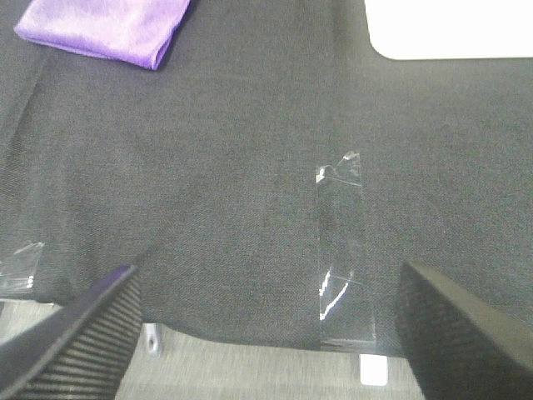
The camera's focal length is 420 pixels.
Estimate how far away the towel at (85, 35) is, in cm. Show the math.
Physical size ≈ 18.7 cm
Opposite edges: (18, 35), (172, 35)
Size in the image = 172 - 18 = 154 px
Depth = focal length * physical size / size in the image = 420 * 18.7 / 154 = 51.0 cm
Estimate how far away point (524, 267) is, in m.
0.368
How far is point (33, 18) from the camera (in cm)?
51.2
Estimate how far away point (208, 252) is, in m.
0.384
